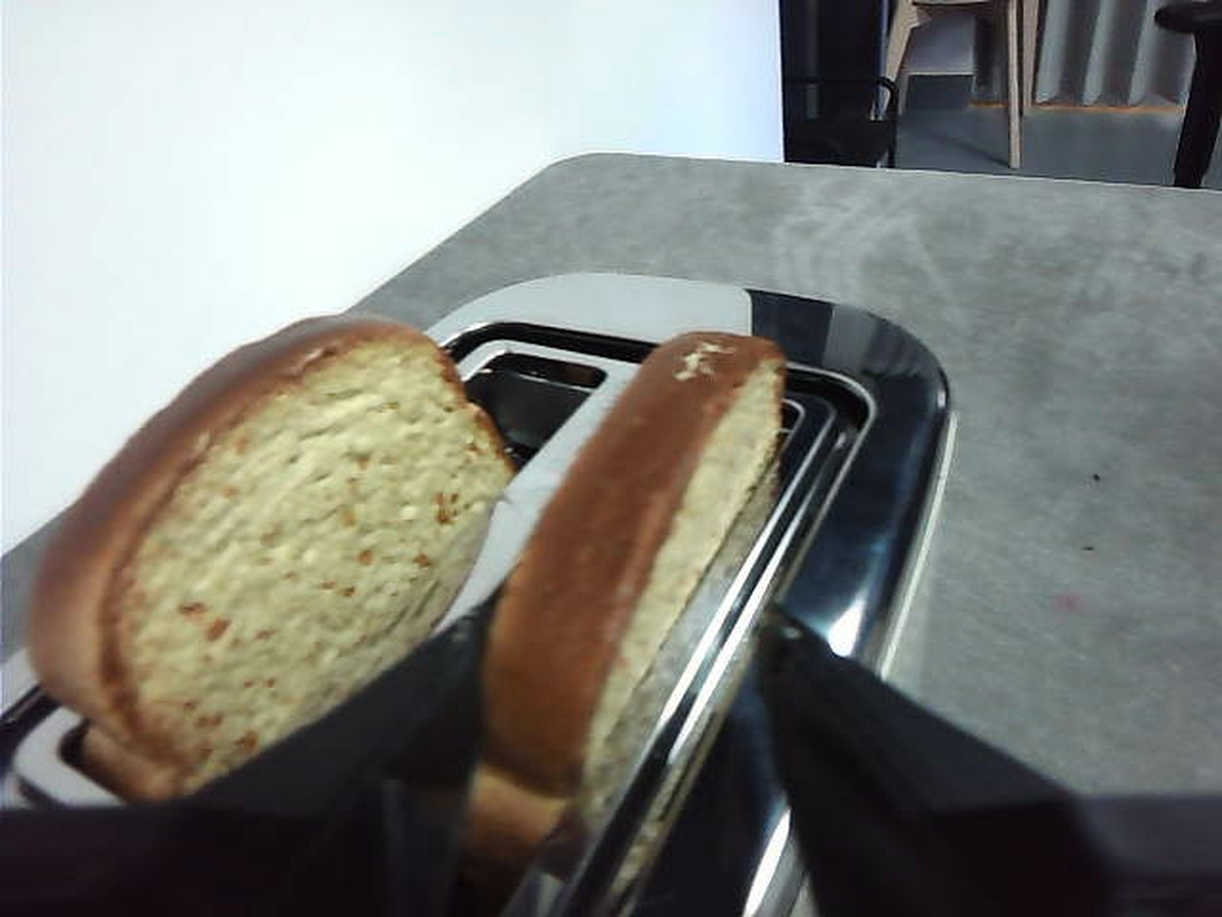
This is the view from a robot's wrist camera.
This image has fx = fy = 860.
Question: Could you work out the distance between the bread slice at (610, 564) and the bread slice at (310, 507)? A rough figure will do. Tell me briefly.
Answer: Around 8 centimetres, point to point.

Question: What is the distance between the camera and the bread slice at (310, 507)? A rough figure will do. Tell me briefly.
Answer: 17 centimetres, roughly.

